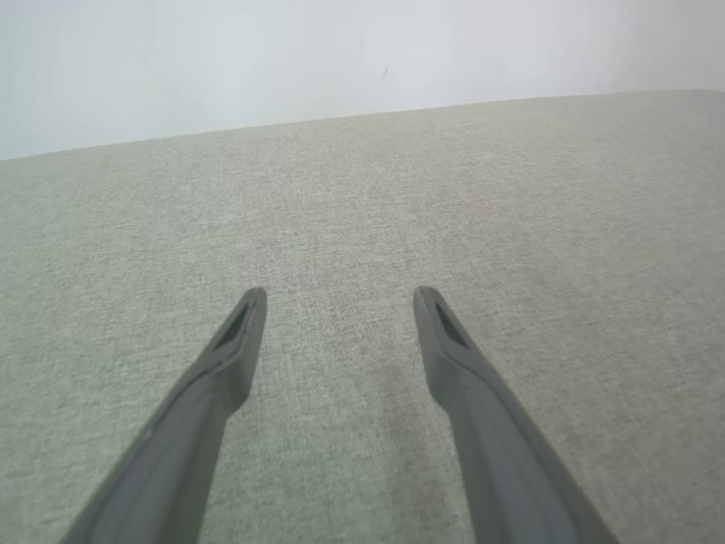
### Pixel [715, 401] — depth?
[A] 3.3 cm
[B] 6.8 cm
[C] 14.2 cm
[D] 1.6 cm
C

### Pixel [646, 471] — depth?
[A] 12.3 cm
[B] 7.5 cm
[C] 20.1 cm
A

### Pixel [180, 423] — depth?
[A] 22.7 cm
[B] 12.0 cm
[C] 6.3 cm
C

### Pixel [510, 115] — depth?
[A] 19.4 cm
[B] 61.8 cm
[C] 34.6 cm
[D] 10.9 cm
C

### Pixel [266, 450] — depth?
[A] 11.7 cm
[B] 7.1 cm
A

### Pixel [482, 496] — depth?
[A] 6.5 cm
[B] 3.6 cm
A

